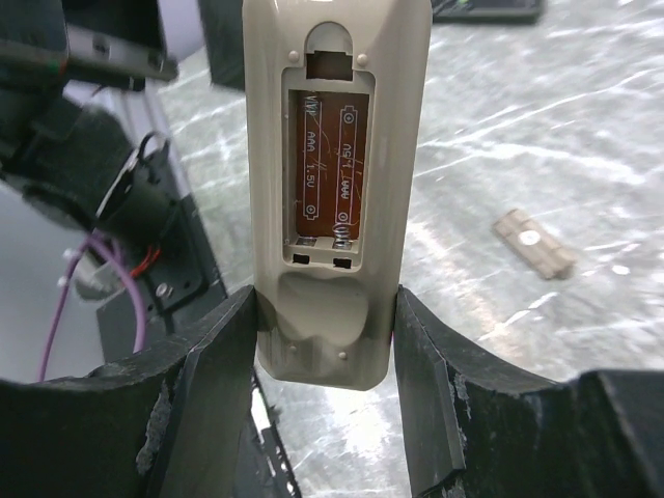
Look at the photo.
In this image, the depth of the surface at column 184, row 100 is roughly 50.5 cm.
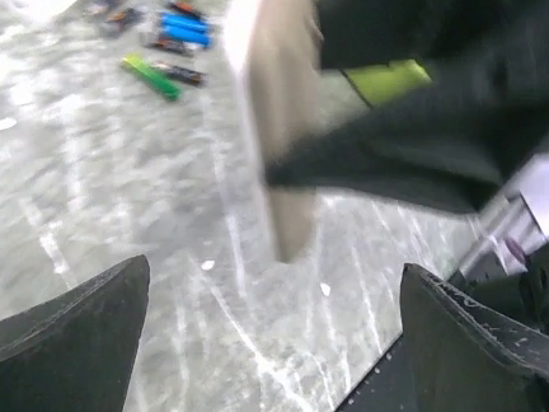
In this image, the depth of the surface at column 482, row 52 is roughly 13.0 cm.
